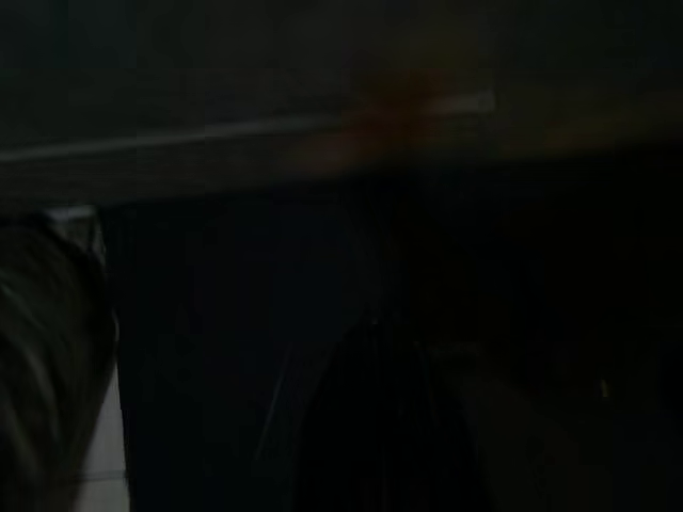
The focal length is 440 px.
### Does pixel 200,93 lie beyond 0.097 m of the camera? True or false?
true

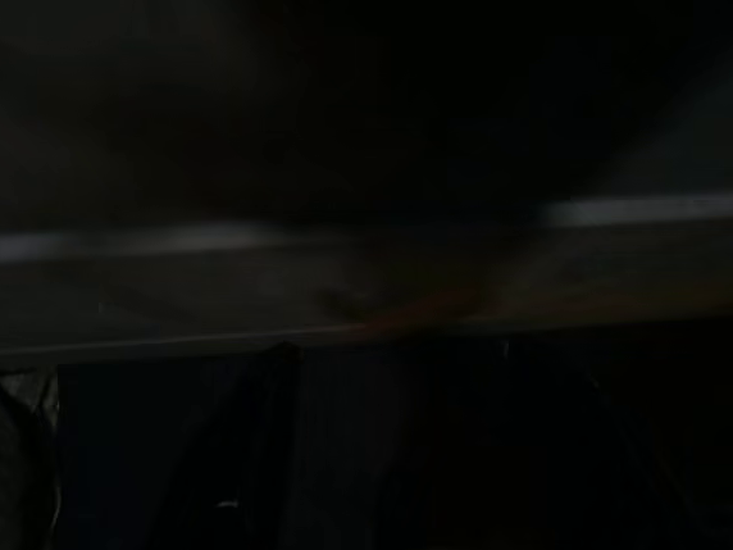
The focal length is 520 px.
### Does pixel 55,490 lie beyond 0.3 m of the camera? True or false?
true

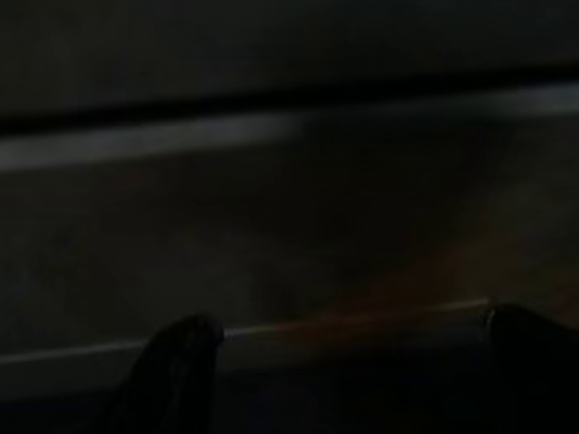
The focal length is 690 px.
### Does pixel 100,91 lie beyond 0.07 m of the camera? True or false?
true

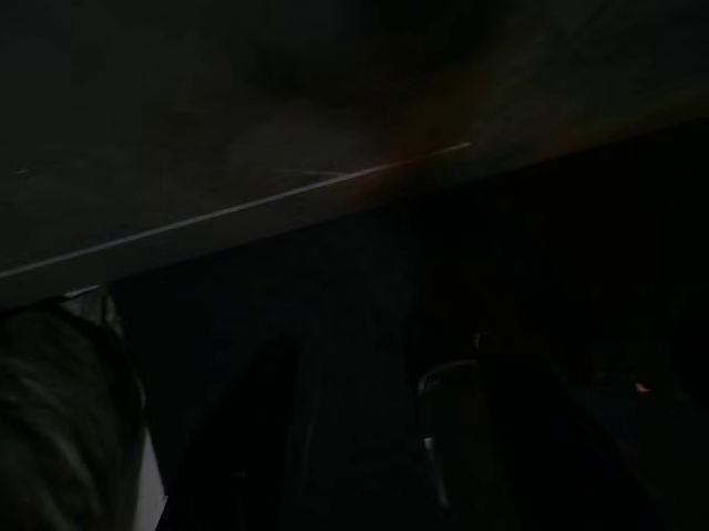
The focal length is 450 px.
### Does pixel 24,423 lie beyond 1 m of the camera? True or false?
false

